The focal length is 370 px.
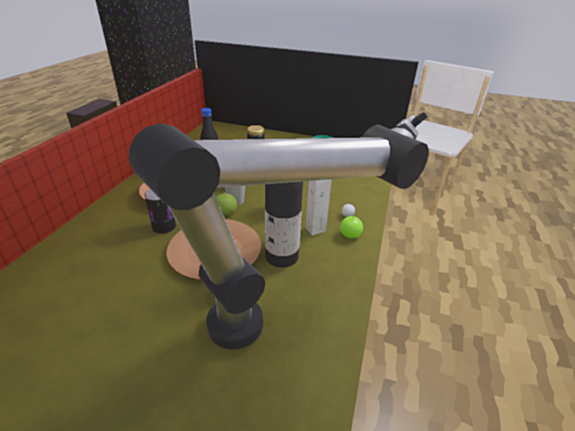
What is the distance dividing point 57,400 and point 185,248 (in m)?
0.43

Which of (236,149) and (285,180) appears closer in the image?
(236,149)

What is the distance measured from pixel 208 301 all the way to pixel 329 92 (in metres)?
1.02

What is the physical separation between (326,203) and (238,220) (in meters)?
0.28

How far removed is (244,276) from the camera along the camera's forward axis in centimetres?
65.0

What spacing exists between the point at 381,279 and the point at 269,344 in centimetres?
130.5

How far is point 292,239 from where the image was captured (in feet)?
2.92

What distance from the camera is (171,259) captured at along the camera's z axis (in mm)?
930

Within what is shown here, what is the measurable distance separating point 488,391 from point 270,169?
1448 millimetres

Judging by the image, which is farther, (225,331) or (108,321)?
(108,321)

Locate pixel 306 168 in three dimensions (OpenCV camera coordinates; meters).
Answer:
(0.030, -0.073, 0.566)

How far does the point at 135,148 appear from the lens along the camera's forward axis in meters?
0.49

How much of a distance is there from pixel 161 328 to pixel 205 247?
0.30 metres

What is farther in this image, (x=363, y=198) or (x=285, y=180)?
(x=363, y=198)

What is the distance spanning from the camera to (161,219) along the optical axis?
3.282ft

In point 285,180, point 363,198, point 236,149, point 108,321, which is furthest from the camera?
point 363,198

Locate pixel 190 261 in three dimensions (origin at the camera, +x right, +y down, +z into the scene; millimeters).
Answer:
(-249, 118, 937)

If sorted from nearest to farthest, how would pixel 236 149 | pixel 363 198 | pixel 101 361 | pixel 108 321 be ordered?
pixel 236 149 → pixel 101 361 → pixel 108 321 → pixel 363 198

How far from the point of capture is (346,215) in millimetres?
1110

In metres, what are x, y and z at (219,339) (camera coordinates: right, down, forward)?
(-0.134, 0.246, 0.726)

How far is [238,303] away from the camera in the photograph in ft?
2.20

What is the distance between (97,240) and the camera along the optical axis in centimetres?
100.4

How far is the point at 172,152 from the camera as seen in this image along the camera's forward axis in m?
0.45
